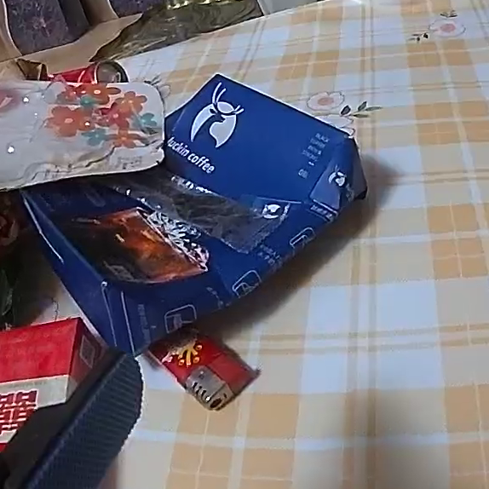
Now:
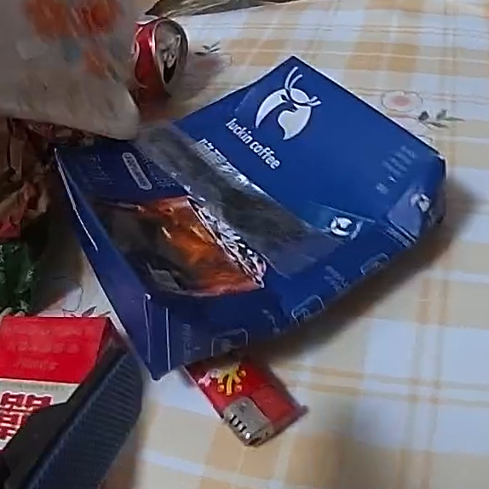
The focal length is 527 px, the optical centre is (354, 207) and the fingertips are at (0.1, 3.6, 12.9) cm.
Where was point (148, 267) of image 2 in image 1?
[105, 264]
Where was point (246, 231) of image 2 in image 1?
[189, 227]
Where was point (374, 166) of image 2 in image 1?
[295, 156]
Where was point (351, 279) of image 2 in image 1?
[283, 253]
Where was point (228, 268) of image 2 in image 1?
[176, 260]
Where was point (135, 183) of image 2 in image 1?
[91, 203]
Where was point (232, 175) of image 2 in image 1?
[179, 183]
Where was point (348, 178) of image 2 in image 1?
[274, 170]
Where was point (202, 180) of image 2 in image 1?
[152, 191]
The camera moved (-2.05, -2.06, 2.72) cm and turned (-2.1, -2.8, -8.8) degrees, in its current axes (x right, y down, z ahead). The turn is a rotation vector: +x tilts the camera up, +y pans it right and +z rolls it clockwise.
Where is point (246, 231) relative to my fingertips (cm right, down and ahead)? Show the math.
In image 1: (189, 227)
Lens distortion: small
With the camera's turn undone = (189, 227) rotated by (2.1, 2.8, 8.8) degrees = (217, 184)
Parallax in y = 184 - 231 = -47 px
Pixels from centre = 184 - 207 = -23 px
Depth = (focal length × move down - pixels from centre × move ahead) / parallax = (527 × (-2.06) - (-23) × 2.72) / (-47) = (-1085.62 - (-62.56)) / (-47) = -1023.06 / (-47) = 21.8 cm
Right of the camera = (x - centre x) × depth / focal length = (246 - 354) × 21.8 / 527 = -4.5 cm
Down from the camera = (y - centre y) × depth / focal length = (231 - 207) × 21.8 / 527 = 1.0 cm
Offset = (right, down, depth) - fingertips = (-4.5, 1.0, 21.8) - (0.1, 3.6, 12.9) = (-4.6, -2.6, 8.9) cm
Between the fingers? no
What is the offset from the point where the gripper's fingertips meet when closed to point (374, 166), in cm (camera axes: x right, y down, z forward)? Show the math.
In image 1: (295, 156)
Lens distortion: small
With the camera's turn undone = (295, 156) rotated by (2.1, 2.8, 8.8) degrees = (331, 130)
Parallax in x = 331 - 374 = -43 px
Pixels from centre = 331 - 354 = -23 px
Depth = (focal length × move right - pixels from centre × move ahead) / parallax = (527 × (-2.05) - (-23) × 2.72) / (-43) = (-1080.35 - (-62.56)) / (-43) = -1017.79 / (-43) = 23.7 cm
Right of the camera = (x - centre x) × depth / focal length = (374 - 354) × 23.7 / 527 = 0.9 cm
Down from the camera = (y - centre y) × depth / focal length = (166 - 207) × 23.7 / 527 = -1.8 cm
Offset = (right, down, depth) - fingertips = (0.9, -1.8, 23.7) - (0.1, 3.6, 12.9) = (0.8, -5.4, 10.8) cm
Between the fingers? no
